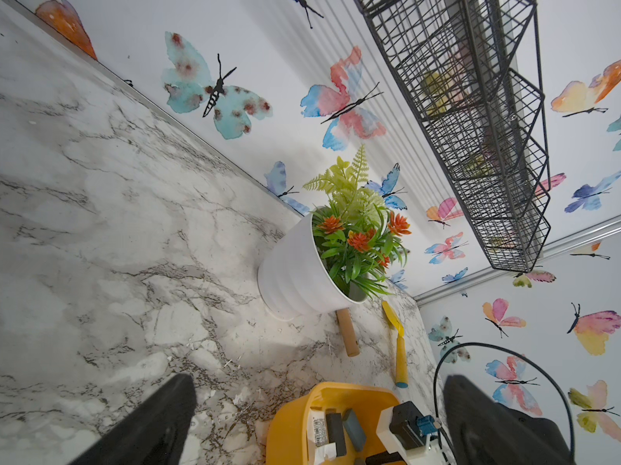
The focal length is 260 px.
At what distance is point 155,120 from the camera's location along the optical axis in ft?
1.156

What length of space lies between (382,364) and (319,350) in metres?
0.212

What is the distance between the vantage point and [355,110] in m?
0.429

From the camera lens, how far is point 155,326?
241mm

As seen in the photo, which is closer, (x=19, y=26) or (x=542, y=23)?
(x=19, y=26)

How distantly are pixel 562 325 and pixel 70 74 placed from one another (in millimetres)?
1141

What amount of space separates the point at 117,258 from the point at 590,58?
68.8 cm

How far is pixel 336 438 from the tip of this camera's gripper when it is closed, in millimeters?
308

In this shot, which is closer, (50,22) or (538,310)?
(50,22)

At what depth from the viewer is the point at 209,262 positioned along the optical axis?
31.7 cm

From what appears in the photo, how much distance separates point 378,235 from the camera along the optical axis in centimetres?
30.1

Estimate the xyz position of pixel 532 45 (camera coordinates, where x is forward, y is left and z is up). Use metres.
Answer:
(0.358, -0.309, 0.243)

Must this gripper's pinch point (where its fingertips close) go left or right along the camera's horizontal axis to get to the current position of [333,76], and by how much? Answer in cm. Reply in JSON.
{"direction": "right", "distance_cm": 3.3}

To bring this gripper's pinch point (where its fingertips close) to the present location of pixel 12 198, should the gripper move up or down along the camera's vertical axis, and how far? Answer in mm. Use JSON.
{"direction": "up", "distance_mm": 76}

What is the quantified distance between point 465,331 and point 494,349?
0.091m

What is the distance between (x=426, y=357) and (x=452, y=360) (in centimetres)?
15.8

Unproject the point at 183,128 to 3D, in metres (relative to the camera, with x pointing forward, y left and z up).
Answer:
(0.392, 0.186, 0.143)

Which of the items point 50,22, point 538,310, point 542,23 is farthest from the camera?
point 538,310

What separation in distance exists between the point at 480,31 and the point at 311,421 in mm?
495

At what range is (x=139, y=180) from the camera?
0.295 meters

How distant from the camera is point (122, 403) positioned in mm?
199

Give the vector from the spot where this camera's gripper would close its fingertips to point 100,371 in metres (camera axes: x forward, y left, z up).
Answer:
(0.104, 0.160, -0.046)

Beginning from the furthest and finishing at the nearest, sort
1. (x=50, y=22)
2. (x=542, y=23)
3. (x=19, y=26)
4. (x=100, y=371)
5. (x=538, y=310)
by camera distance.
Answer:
1. (x=538, y=310)
2. (x=542, y=23)
3. (x=50, y=22)
4. (x=19, y=26)
5. (x=100, y=371)

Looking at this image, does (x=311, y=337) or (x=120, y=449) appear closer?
(x=120, y=449)

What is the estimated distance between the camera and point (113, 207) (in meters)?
0.260

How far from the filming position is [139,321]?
0.232 meters

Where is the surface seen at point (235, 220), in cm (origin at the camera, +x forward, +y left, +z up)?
(38.4, 10.9, 1.6)
